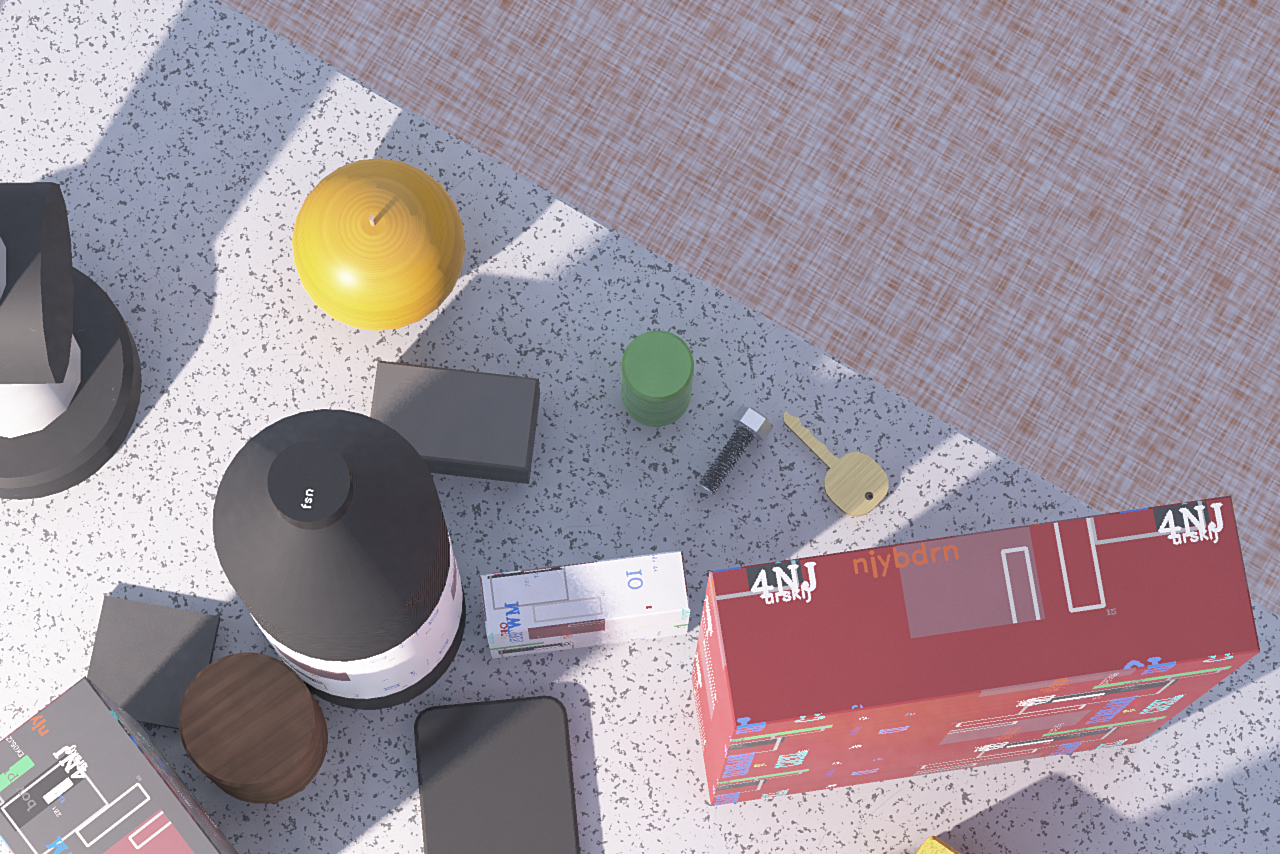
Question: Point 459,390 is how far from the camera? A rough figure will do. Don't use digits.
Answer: one hundred fifty-one centimetres

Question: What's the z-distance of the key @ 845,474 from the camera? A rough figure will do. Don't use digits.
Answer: one hundred fifty-three centimetres

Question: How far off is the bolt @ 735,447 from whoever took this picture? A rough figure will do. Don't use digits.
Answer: one hundred fifty-three centimetres

